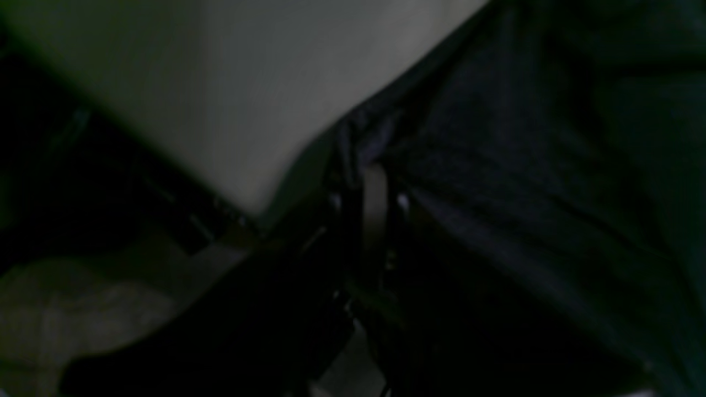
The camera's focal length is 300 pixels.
- Please tell me the depth of the spot at 327,25 as seen from the camera.
(A) 18.7 centimetres (B) 8.3 centimetres (C) 28.0 centimetres (D) 12.5 centimetres
- D
- How far from the camera would you say the spot at 368,80 is?
(A) 8.1 centimetres (B) 5.0 centimetres (C) 13.0 centimetres (D) 3.1 centimetres
- C
- What is the distance between the camera and the spot at 262,56?
(A) 21.0 centimetres (B) 36.3 centimetres (C) 12.1 centimetres (D) 7.0 centimetres
- C
- The spot at 345,99 from the spot at 336,105, distance, in centimeters?
- 0.5 centimetres
- camera distance: the spot at 149,234 less than the spot at 70,40?
(A) Yes (B) No
- B
- Give the depth of the spot at 345,99 relative to the camera.
(A) 28.0 centimetres (B) 12.9 centimetres
- B
- What distance separates the spot at 336,105 from the camera?
(A) 18.1 centimetres (B) 12.9 centimetres
- B
- Could you tell me how far apart the spot at 149,234 and the spot at 262,56 really are?
(A) 89.2 centimetres (B) 157.1 centimetres
- A
